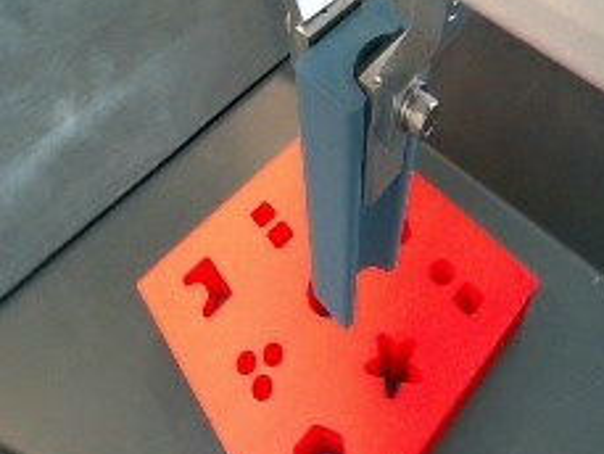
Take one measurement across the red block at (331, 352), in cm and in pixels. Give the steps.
Actual size ≈ 23.3 cm
Edges: (194, 232), (434, 442)
Apparent size = sqrt((434 - 194)^2 + (442 - 232)^2) = 319 px
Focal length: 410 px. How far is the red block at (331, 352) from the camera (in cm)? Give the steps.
Distance from the camera = focal length * actual size / apparent size = 410 * 23.3 / 319 = 29.9 cm
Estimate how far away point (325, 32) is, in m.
0.126
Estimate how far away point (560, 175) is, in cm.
35.3
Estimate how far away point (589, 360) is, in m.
0.327
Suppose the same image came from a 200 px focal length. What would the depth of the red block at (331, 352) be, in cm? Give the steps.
Distance from the camera = focal length * actual size / apparent size = 200 * 23.3 / 319 = 14.6 cm
